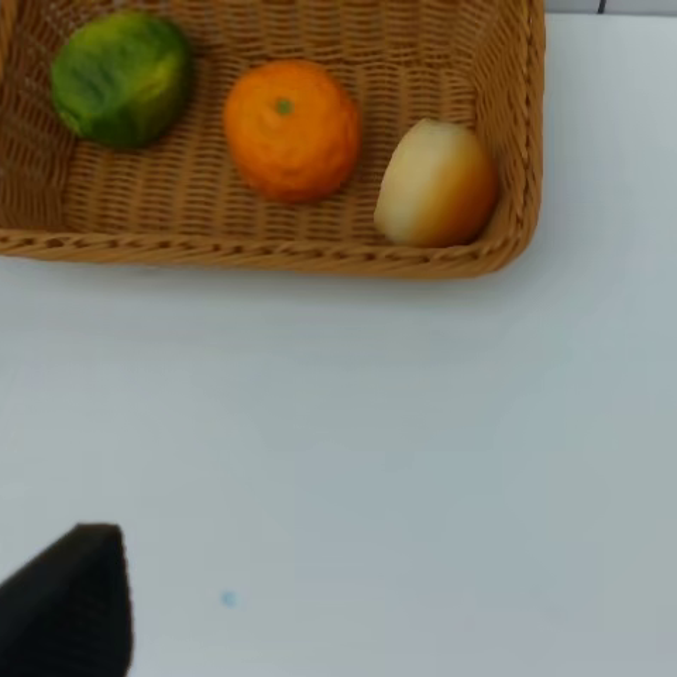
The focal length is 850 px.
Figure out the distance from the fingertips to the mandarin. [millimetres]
353 mm
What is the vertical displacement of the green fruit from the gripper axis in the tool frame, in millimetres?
up: 31 mm
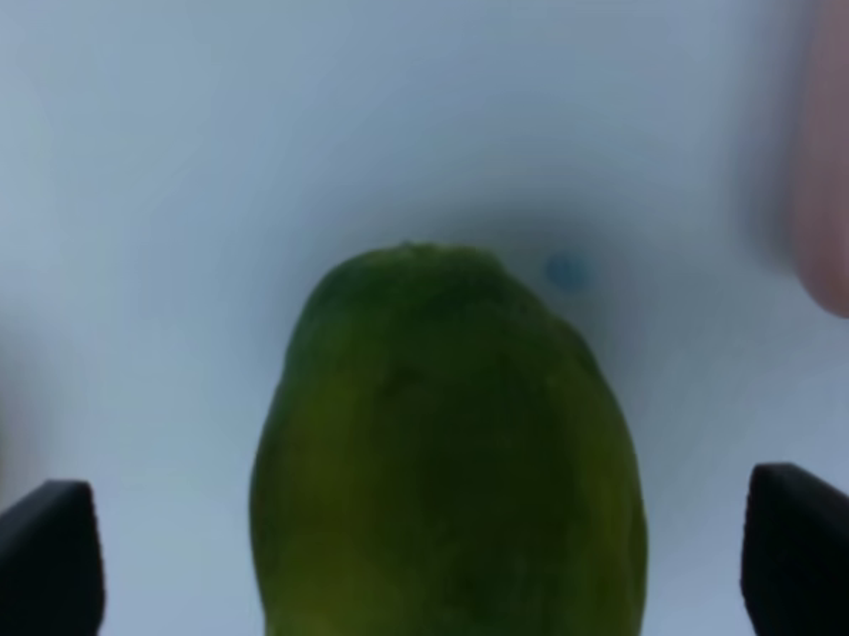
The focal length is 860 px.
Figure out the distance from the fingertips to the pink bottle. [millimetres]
94 mm
